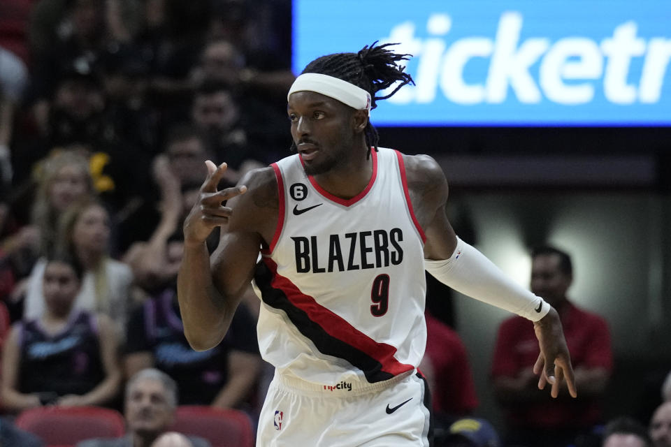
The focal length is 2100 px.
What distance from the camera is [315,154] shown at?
682cm

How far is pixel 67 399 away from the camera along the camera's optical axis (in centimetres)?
1302

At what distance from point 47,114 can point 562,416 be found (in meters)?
5.70

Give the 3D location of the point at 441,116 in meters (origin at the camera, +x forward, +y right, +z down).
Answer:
(15.80, 0.80, -0.81)

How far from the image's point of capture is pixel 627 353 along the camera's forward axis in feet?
52.5

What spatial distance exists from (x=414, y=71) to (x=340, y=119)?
8985 mm

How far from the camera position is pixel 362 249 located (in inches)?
272

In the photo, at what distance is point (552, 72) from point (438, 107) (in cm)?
90

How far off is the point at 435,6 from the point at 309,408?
30.5 feet

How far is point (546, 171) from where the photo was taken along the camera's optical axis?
1570 centimetres

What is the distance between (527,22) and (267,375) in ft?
13.4

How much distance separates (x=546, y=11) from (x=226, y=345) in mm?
4267

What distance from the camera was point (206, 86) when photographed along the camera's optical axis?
15.6 metres

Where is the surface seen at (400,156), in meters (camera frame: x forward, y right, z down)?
(7.41, 0.23, -0.24)

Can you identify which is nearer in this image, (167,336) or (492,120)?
(167,336)

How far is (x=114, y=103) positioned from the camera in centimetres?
1686

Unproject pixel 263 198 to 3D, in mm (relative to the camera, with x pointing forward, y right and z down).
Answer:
(6844, -236, -83)

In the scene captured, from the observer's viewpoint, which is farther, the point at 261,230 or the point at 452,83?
the point at 452,83

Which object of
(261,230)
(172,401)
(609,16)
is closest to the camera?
(261,230)

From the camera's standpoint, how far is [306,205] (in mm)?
6914

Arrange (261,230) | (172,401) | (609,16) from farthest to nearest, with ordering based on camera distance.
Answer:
(609,16)
(172,401)
(261,230)

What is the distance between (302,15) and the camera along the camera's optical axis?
16250 mm

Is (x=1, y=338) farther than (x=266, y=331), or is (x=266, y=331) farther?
(x=1, y=338)
